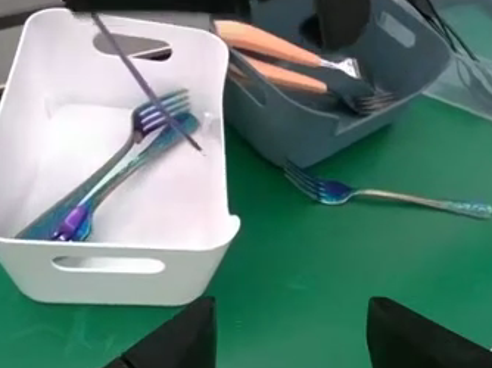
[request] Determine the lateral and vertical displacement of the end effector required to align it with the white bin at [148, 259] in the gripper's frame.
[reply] 65 millimetres to the left, 44 millimetres down
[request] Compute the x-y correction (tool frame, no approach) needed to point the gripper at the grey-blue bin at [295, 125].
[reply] 23 millimetres to the right, 11 millimetres up
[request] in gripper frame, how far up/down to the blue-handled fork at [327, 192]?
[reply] 47 millimetres down
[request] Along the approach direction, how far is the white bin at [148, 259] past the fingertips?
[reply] 140 millimetres
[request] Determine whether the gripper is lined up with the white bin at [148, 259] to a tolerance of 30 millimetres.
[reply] no
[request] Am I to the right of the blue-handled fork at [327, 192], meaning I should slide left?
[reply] no
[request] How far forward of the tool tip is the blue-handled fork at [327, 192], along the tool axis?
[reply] 293 millimetres
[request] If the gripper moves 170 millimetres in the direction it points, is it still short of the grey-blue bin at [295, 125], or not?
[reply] yes
